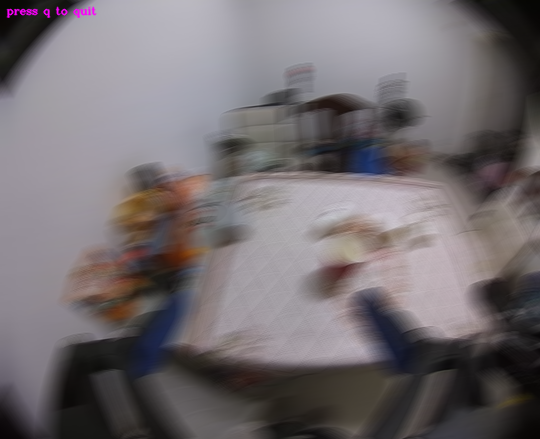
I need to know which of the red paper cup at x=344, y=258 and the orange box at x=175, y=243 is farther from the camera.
orange box
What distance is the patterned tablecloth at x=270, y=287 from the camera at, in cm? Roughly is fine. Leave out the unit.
53
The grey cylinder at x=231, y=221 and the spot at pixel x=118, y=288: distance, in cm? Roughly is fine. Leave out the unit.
39
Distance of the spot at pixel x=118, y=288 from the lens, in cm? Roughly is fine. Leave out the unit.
44
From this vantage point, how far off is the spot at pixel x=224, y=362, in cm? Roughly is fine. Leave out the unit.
42
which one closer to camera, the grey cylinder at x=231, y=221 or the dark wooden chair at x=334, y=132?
grey cylinder
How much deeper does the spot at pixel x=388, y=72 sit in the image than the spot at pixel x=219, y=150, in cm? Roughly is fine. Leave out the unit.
31
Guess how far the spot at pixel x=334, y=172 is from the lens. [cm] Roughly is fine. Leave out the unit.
142
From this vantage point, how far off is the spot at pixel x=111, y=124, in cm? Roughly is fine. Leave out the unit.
42
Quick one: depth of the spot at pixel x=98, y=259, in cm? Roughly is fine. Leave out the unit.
41
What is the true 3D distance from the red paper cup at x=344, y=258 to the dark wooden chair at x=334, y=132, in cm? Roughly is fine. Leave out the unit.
111
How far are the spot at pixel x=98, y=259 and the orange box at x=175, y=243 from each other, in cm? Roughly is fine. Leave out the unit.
24
